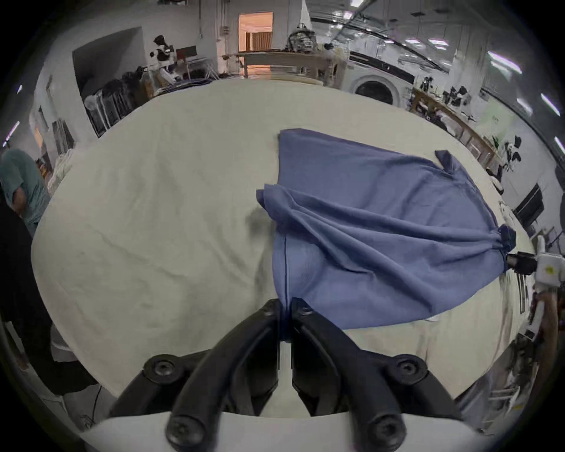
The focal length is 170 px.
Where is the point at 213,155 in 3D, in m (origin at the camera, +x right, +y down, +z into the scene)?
(-0.111, -0.114, 0.241)

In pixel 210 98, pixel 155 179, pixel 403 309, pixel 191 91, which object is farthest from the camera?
pixel 191 91

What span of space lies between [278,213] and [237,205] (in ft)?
0.199

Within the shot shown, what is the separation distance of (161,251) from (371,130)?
0.511 meters

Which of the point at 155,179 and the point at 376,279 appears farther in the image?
the point at 155,179

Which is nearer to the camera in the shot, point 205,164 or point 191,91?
point 205,164

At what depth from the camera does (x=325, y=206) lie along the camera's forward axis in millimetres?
196

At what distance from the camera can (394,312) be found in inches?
5.55

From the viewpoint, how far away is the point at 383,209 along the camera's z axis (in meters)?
0.200

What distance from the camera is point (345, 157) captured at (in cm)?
22.2

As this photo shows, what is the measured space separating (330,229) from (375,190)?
3.75 inches

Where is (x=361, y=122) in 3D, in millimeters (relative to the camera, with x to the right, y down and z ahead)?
(221, -292, 380)

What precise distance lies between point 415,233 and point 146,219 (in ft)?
1.172

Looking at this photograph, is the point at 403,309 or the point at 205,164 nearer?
the point at 403,309

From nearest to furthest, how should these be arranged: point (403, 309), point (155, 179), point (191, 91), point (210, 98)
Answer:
point (403, 309) < point (155, 179) < point (210, 98) < point (191, 91)

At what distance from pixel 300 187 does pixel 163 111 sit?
22.12 inches

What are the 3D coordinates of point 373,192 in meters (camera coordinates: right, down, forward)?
(0.120, -0.044, 0.198)

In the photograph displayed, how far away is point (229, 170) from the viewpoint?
22.6 cm

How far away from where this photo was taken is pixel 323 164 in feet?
0.699

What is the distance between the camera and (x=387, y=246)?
0.549 ft

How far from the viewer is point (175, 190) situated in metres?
0.200

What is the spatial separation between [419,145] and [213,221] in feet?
1.986

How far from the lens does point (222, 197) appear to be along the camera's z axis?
203mm
